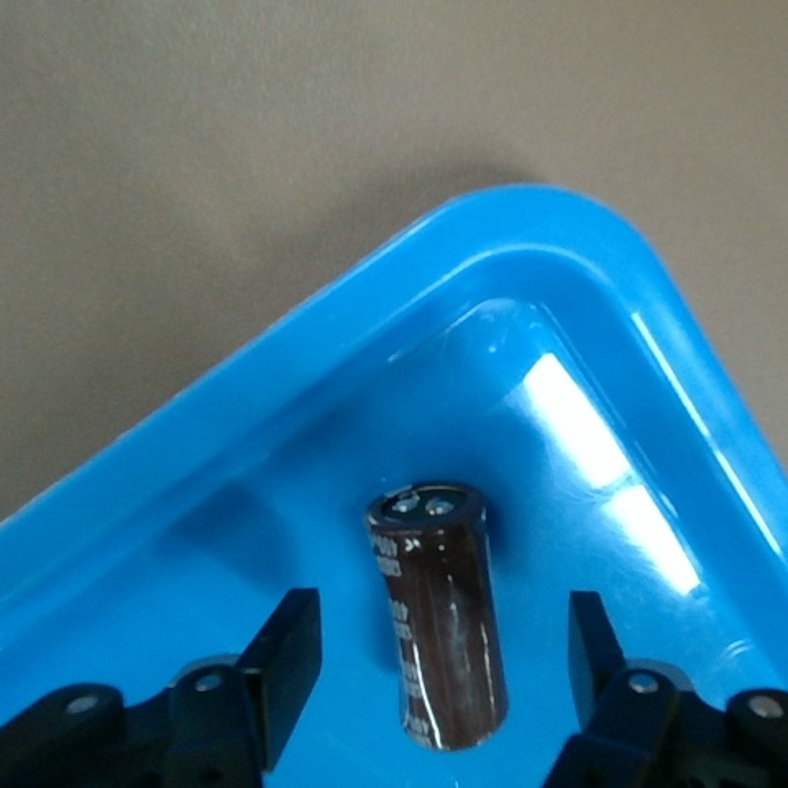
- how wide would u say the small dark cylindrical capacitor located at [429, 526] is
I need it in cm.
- roughly 2.4 centimetres
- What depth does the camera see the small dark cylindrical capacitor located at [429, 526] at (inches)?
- roughly 5.8 inches
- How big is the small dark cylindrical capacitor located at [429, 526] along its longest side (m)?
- roughly 0.066 metres
